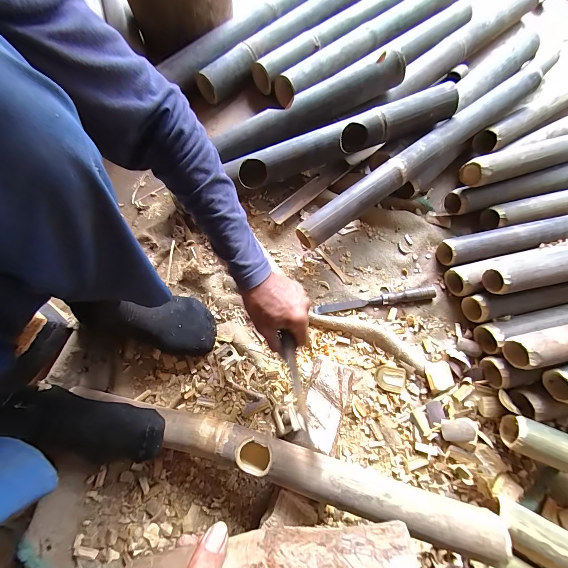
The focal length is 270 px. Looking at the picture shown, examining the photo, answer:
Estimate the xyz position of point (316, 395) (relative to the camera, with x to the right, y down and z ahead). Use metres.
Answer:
(0.054, 0.187, 0.452)

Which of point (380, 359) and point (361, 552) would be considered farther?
point (380, 359)

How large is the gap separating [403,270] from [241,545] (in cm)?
51.7

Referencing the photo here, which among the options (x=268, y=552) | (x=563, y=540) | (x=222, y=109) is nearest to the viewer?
(x=268, y=552)

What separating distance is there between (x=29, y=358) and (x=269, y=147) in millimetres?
565

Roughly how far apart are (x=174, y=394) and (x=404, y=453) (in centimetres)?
41.8

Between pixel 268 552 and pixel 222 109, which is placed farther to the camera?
pixel 222 109

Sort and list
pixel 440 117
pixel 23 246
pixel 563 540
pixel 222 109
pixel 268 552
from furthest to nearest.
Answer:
pixel 222 109
pixel 440 117
pixel 563 540
pixel 268 552
pixel 23 246

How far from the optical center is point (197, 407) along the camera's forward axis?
48.4cm

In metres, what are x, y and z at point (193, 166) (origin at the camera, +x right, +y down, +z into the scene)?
(-0.107, -0.140, 0.320)

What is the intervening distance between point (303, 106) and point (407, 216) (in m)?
0.328

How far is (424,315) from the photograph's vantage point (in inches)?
21.34

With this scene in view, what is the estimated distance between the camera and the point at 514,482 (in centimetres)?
44.8

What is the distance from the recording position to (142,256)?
0.281m

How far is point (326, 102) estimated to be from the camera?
1.872 ft

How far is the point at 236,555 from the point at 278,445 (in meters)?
0.177

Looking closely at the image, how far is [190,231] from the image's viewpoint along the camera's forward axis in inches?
22.96

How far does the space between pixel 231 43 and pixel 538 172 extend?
755mm

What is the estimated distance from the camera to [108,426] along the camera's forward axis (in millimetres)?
391

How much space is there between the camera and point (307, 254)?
22.79 inches

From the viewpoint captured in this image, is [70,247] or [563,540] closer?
[70,247]

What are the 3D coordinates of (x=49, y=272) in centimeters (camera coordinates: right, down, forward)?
(-20.0, -1.0, 23.0)

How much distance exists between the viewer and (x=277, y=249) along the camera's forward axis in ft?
1.909
